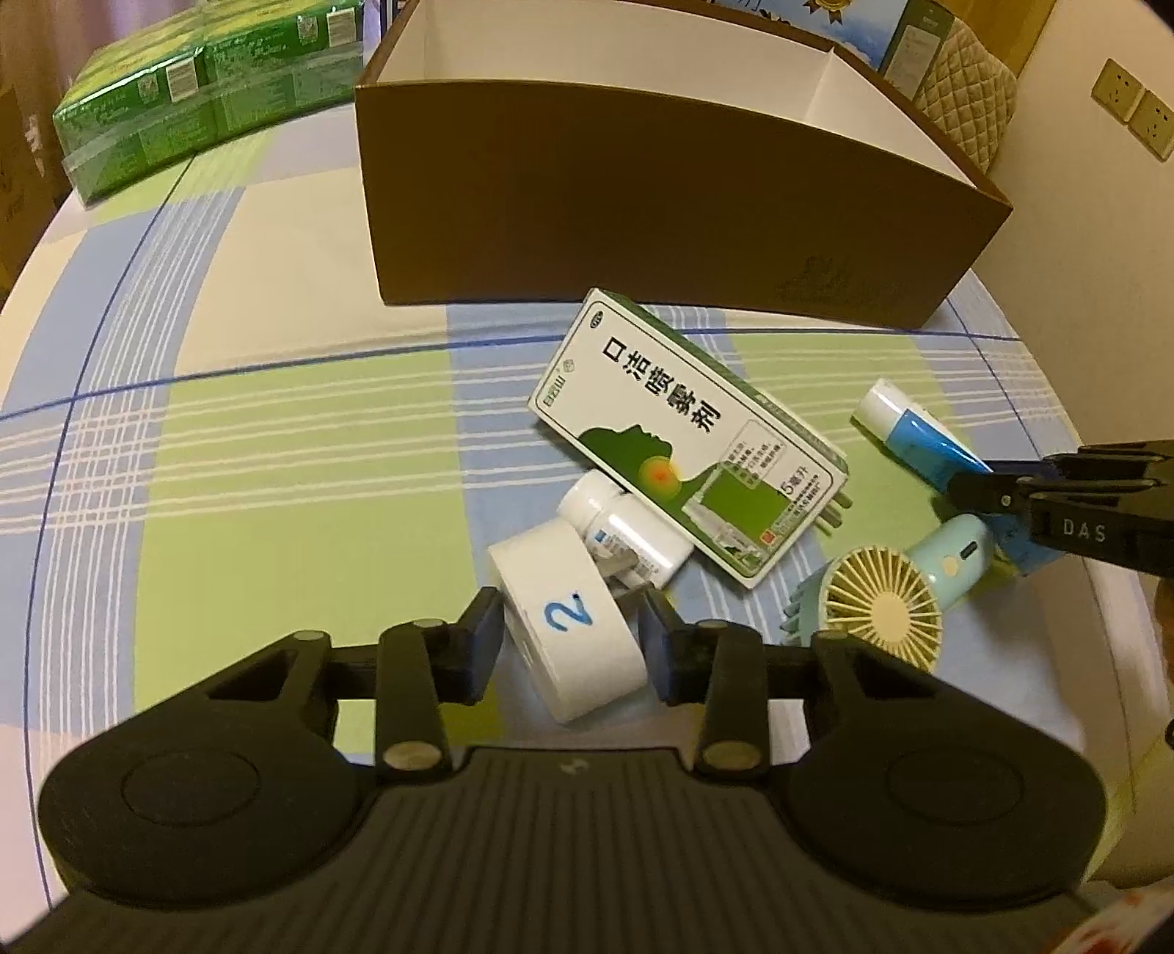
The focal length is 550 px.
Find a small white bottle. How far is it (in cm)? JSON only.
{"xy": [613, 521], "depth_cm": 18.8}
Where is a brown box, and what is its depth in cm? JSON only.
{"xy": [548, 150], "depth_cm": 19.1}
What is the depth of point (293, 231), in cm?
27.8
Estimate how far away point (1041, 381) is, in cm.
32.2
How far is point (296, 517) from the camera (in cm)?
19.9
